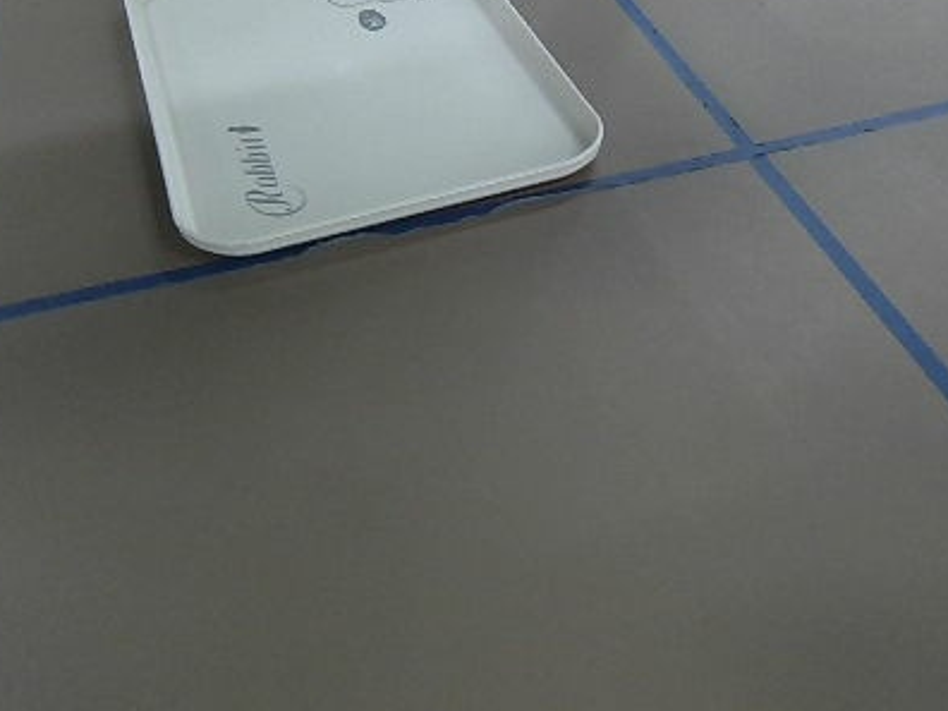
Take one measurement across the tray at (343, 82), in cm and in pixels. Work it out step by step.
Actual size ≈ 22.4 cm
Edges: (151, 122), (534, 36)
Size in the image = √((534 - 151)² + (122 - 36)²) = 393 px
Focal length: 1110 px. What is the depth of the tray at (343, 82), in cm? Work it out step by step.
Distance = focal length × actual size / size in the image = 1110 × 22.4 / 393 = 63.3 cm
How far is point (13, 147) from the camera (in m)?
0.59
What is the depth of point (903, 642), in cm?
36.8
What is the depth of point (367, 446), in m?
0.43
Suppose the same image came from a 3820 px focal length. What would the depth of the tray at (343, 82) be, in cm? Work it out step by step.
Distance = focal length × actual size / size in the image = 3820 × 22.4 / 393 = 217.7 cm
